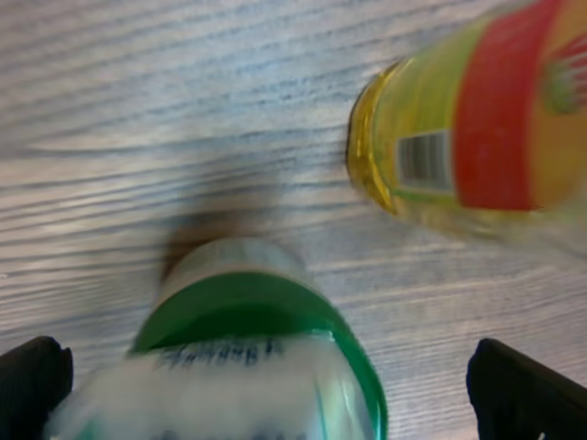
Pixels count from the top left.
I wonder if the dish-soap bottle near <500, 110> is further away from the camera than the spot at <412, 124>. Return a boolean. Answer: False
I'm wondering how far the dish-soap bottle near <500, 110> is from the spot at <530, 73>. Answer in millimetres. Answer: 8
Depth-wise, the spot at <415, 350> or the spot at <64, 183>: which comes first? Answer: spot at <64, 183>
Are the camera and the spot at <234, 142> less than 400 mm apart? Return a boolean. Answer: True
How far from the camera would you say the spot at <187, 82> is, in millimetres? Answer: 156
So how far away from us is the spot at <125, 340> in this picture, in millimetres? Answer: 166
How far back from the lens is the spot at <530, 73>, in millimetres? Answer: 75
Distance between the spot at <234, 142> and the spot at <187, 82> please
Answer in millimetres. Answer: 30
